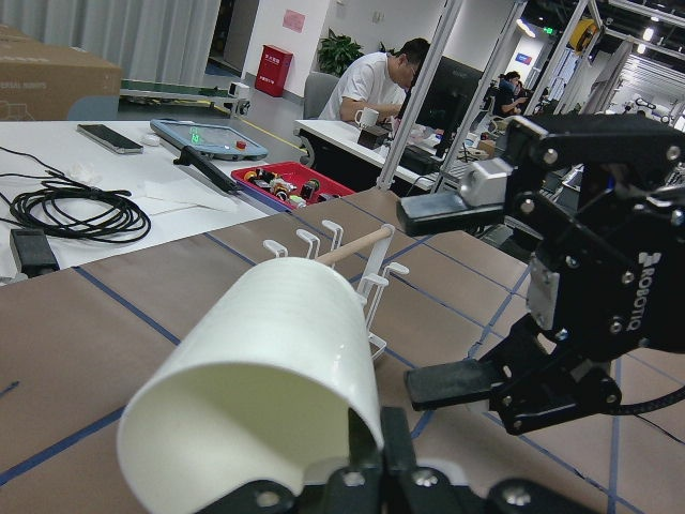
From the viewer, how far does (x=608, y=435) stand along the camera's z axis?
744 millimetres

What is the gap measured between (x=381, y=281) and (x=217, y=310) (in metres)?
0.45

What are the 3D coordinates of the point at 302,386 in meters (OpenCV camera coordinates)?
(-0.015, 0.046, 0.179)

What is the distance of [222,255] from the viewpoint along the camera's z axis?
81.5cm

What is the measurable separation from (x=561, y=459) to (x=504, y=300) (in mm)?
437

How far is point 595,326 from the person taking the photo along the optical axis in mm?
210

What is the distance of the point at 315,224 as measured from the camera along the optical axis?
1.06 m

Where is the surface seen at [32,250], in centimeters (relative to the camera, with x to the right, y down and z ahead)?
(-46.4, -1.3, 73.6)

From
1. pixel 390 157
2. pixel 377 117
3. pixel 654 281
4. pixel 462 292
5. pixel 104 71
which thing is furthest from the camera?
pixel 104 71

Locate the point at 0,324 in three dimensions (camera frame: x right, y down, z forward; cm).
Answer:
(-37.0, 7.1, 53.1)

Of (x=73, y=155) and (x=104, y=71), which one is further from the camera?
(x=104, y=71)

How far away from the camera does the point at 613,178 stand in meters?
0.20

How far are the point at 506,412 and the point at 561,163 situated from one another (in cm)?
12.0

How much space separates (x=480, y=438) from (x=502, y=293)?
49.5cm

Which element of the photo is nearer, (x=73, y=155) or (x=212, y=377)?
(x=212, y=377)

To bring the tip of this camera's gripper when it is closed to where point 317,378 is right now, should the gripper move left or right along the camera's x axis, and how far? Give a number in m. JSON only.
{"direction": "left", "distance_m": 0.020}

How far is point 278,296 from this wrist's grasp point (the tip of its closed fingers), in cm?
5.7

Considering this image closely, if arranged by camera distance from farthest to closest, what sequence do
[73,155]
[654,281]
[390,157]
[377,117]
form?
[377,117], [390,157], [73,155], [654,281]

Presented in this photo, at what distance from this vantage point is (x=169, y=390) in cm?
16.0

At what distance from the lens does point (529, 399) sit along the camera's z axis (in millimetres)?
233

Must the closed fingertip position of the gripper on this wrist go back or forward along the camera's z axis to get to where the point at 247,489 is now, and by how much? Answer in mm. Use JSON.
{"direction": "back", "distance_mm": 54}

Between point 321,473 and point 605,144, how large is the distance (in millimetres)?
155

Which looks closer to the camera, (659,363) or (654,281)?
(654,281)

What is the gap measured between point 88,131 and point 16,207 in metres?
0.48

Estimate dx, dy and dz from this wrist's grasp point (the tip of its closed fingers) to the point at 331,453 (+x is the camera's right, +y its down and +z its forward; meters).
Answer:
(-0.017, 0.012, 0.018)

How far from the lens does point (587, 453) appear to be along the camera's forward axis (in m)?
0.69

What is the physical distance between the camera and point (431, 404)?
0.24 m
